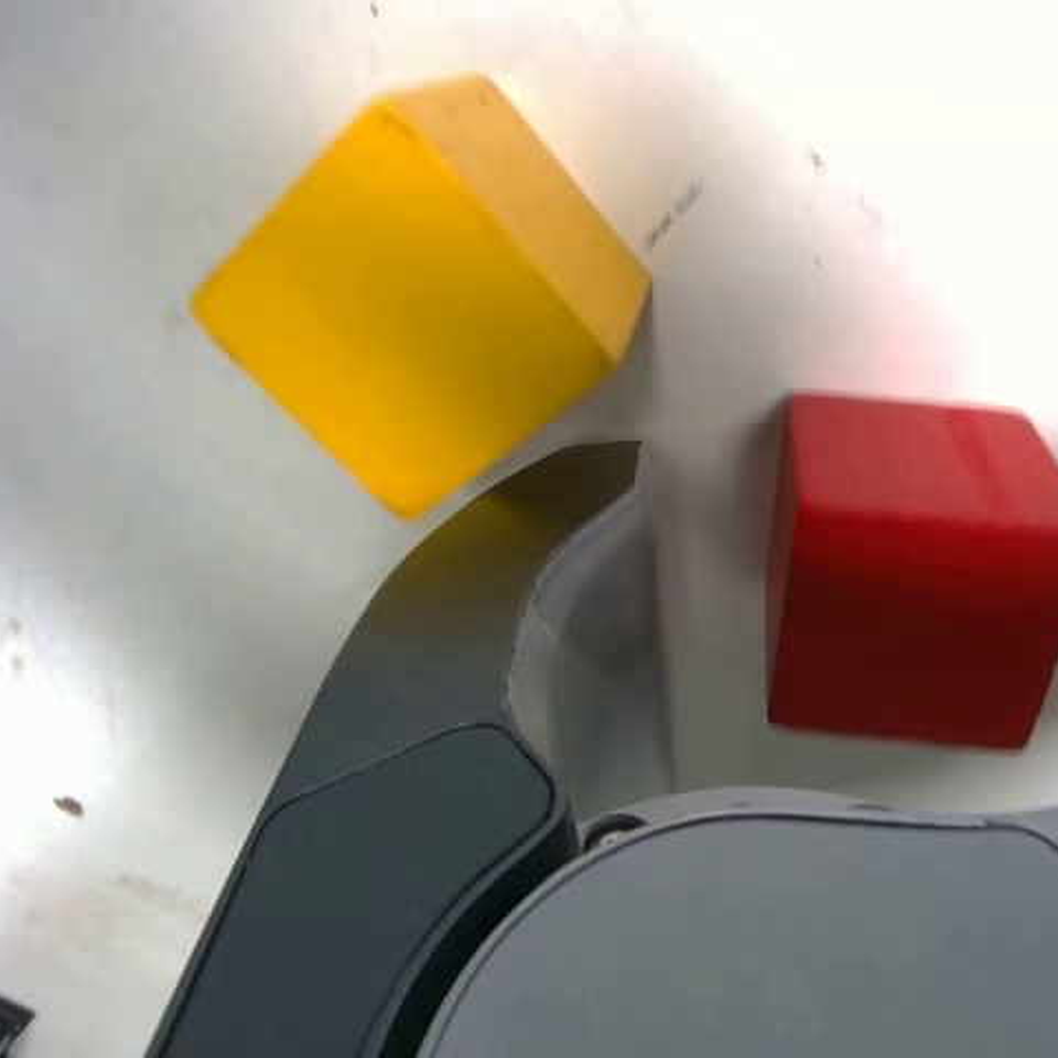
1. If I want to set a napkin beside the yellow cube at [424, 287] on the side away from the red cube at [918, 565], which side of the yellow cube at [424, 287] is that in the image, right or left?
left
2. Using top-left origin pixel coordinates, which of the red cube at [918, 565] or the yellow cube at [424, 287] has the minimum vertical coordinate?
the yellow cube
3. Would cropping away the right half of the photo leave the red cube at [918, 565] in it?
no
